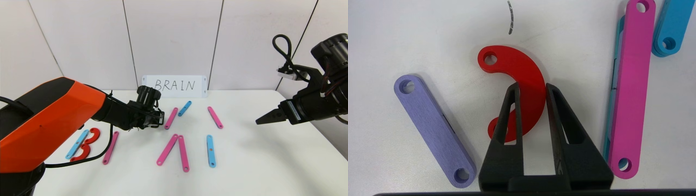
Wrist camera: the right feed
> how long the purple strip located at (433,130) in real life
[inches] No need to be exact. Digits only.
3
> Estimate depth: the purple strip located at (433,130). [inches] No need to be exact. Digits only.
5
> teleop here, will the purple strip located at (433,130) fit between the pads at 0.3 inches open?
No
